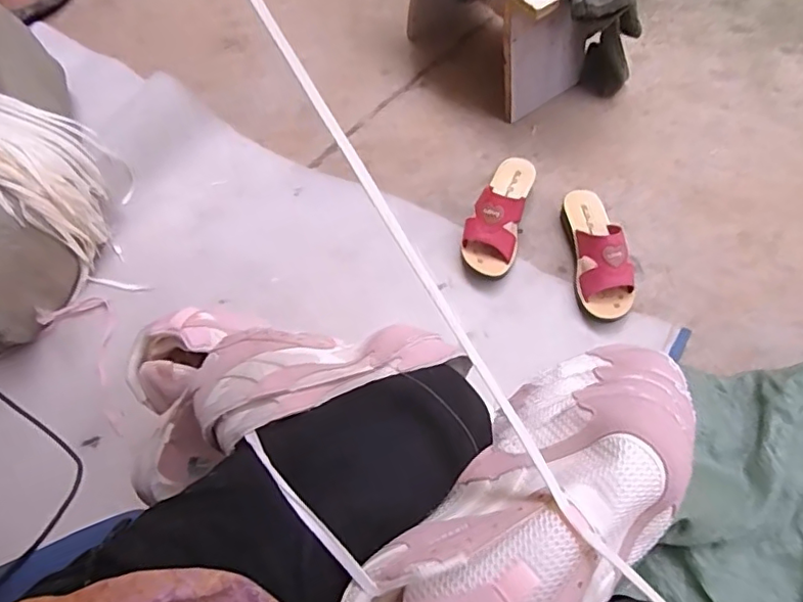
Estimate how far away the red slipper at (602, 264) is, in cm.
88.9
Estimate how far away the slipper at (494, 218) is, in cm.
93.1
